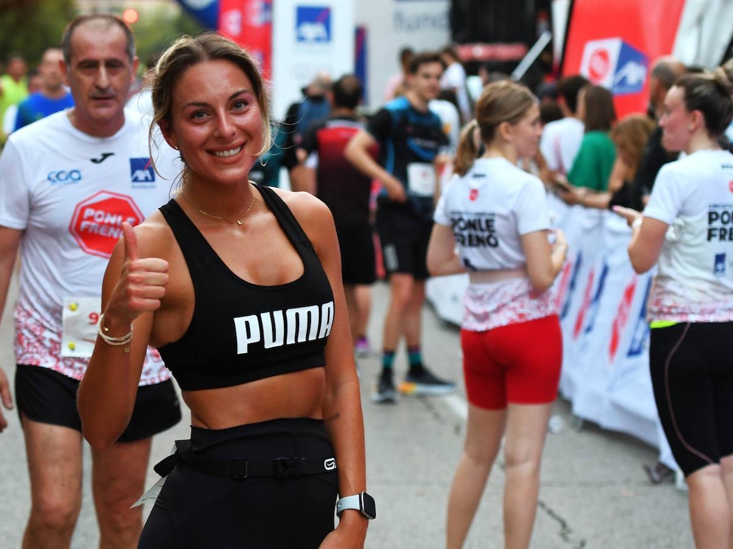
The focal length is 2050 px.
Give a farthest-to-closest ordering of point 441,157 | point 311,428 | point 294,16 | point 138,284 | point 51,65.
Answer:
point 294,16 → point 51,65 → point 441,157 → point 311,428 → point 138,284

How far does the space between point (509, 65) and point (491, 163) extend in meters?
30.4

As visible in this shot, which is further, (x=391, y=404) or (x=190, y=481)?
(x=391, y=404)

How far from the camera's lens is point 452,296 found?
19.0 meters

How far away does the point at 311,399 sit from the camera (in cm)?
488

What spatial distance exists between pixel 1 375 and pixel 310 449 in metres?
2.34

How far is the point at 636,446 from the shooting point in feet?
40.3

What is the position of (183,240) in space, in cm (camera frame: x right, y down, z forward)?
(-41, -8, 464)

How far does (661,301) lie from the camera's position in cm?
795

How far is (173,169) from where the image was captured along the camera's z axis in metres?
7.13

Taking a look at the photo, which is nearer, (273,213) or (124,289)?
(124,289)

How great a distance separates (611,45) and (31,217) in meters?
10.9

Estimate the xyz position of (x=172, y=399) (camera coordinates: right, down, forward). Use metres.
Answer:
(-0.68, 0.44, 7.23)

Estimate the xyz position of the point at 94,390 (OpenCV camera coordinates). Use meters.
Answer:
(-0.59, 0.25, 4.43)

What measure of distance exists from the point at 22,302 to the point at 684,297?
2493 mm

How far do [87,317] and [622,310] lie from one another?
20.0 feet

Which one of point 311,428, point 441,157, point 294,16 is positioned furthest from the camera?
point 294,16

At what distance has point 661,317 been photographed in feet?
26.0

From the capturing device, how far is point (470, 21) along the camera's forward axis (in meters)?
37.7

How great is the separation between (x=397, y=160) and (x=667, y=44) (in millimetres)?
2922

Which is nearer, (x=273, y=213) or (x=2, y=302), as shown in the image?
(x=273, y=213)

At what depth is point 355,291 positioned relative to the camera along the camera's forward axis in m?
16.0

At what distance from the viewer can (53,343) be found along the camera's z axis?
6966 millimetres
